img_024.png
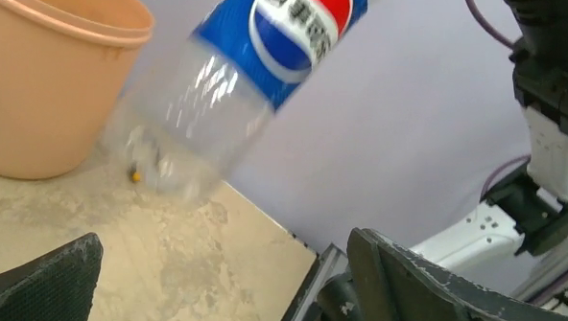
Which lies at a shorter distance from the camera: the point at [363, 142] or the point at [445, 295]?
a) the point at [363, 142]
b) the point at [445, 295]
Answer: b
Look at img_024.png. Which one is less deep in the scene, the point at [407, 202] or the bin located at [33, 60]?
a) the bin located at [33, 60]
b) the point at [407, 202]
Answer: a
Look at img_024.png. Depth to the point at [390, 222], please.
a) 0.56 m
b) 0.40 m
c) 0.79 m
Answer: c
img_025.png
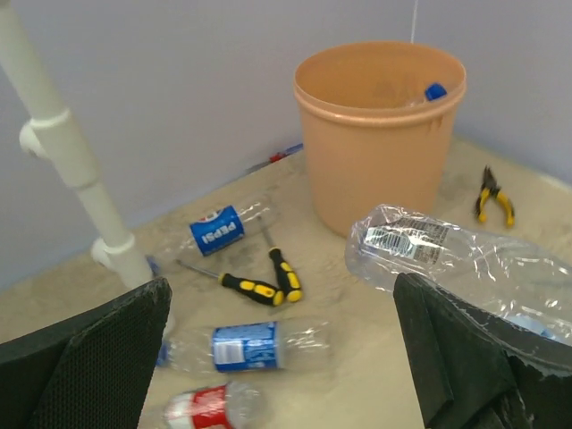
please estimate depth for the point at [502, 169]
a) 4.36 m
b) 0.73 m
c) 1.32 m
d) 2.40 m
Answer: b
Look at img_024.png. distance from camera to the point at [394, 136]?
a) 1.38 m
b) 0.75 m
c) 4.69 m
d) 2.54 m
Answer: b
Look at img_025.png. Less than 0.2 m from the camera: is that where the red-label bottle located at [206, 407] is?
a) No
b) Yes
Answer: a
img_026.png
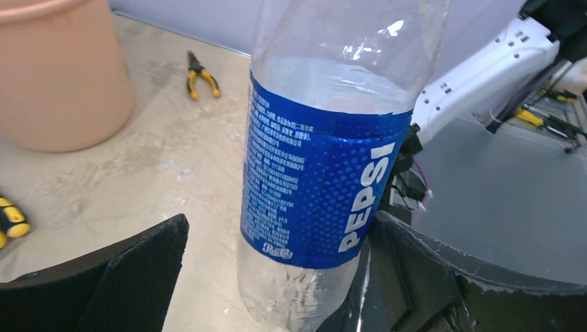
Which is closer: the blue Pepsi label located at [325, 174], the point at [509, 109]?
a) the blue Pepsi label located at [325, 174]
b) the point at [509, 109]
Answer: a
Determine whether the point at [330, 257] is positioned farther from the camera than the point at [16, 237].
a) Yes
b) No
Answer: b
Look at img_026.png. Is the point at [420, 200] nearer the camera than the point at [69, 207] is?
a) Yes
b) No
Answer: b
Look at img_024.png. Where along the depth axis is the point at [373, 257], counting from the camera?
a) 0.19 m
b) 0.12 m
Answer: b
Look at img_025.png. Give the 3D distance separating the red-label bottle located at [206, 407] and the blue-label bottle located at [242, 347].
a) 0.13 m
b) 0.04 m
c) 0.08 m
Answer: c
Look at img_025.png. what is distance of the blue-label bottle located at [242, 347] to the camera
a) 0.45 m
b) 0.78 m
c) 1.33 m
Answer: a
